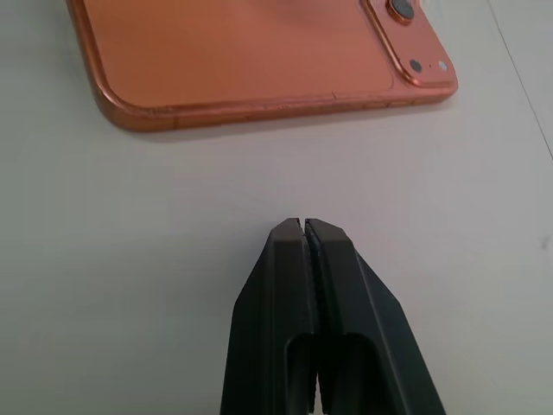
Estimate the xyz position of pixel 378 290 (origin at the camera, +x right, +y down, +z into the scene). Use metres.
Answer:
(0.021, 0.016, 0.067)

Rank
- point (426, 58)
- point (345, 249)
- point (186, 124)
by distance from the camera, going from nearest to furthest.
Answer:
point (345, 249)
point (186, 124)
point (426, 58)

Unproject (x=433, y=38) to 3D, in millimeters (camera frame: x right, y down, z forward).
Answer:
(83, -86, 173)

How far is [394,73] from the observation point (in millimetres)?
153

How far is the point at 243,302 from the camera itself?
0.219 ft

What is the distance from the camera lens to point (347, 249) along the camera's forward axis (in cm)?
7.4

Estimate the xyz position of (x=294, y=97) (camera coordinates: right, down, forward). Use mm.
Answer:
(8, -38, 117)

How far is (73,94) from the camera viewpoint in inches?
3.80

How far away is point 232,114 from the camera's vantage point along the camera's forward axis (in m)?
0.106

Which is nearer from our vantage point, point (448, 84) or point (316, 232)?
point (316, 232)

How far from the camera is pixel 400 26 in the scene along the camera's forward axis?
165mm

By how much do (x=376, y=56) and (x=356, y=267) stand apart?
11.9cm

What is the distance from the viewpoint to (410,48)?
16.1 cm

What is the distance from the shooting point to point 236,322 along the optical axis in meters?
0.063

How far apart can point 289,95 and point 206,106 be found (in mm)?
31

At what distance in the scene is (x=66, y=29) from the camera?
100 mm

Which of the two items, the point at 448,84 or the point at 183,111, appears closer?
the point at 183,111

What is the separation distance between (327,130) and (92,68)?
8.2 centimetres

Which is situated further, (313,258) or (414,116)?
(414,116)

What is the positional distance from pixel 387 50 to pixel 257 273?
5.25 inches

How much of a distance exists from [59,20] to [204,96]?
0.048 m

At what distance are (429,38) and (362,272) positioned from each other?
15.6 cm

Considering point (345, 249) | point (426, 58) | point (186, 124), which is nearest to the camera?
point (345, 249)
